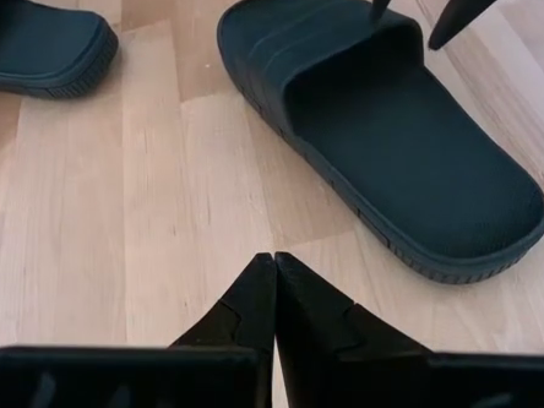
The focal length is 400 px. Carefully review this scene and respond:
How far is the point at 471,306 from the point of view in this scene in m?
0.20

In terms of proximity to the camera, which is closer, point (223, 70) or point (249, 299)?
point (249, 299)

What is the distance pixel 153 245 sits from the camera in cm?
24.3

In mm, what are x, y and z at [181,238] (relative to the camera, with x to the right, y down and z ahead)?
(-56, 21, 242)

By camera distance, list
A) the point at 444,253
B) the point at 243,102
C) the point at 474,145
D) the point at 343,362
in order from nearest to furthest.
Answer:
the point at 343,362 < the point at 444,253 < the point at 474,145 < the point at 243,102

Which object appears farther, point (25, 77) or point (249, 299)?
point (25, 77)

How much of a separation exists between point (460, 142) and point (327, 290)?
0.540 ft

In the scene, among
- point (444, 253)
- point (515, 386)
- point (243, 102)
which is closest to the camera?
point (515, 386)

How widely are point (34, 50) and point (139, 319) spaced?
0.24 m

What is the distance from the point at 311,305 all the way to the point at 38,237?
25.0 cm

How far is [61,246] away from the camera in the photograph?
0.25m

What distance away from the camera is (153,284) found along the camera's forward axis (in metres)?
0.23

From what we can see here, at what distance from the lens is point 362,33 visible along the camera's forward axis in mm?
215

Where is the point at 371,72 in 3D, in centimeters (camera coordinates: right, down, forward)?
(5.6, -7.4, 22.9)

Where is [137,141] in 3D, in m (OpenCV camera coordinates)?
(-0.099, -0.046, 0.284)

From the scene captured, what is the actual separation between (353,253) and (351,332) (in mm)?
161

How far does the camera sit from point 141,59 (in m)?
0.32

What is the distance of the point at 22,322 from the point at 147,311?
8.4 centimetres

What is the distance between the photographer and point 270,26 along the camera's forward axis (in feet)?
0.78

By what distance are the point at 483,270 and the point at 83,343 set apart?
212mm

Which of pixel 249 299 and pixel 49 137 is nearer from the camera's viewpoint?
pixel 249 299

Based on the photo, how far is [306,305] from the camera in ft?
0.25

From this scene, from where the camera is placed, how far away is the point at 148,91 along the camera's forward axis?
305mm
